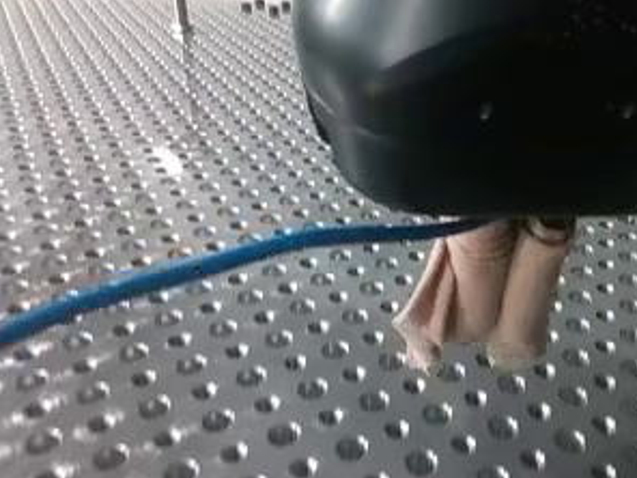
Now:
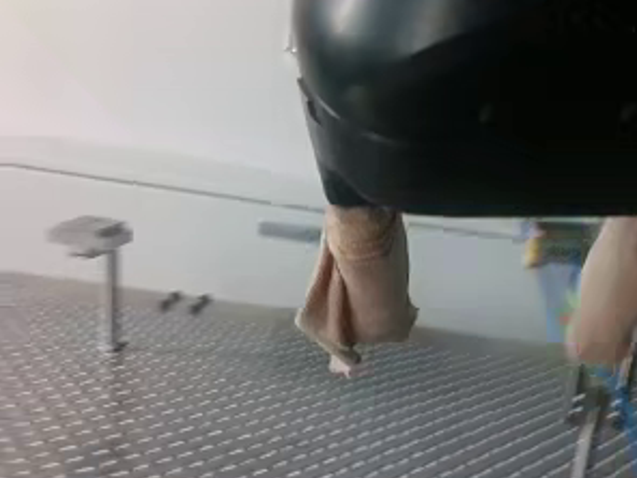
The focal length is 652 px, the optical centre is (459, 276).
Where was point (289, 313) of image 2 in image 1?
hidden
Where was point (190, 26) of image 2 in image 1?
out of view
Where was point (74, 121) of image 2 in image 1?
out of view
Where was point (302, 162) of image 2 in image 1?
out of view
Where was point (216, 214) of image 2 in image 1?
out of view
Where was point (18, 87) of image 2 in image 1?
out of view
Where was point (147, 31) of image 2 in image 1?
out of view
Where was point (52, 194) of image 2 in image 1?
out of view
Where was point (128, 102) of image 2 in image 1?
out of view
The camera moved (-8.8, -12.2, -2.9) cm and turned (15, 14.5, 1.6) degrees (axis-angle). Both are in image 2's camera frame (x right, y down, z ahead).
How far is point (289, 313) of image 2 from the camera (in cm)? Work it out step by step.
Match in image 1: hidden, so can't triangulate
Depth ≈ 70.7 cm
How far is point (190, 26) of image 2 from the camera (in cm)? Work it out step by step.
Match in image 1: out of view, so can't triangulate
Depth ≈ 126.8 cm
